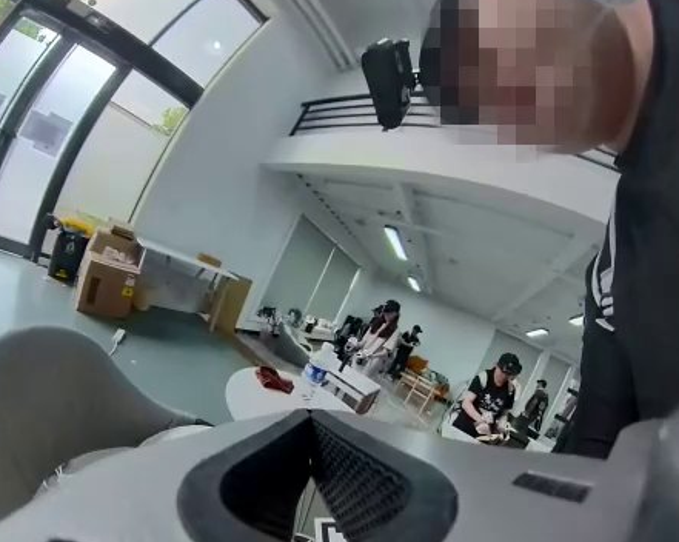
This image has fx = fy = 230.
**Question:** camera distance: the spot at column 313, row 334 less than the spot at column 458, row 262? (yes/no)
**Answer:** No.

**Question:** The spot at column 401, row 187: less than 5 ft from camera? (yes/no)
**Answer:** No.

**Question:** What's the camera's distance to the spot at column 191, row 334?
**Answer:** Approx. 7.0 ft.

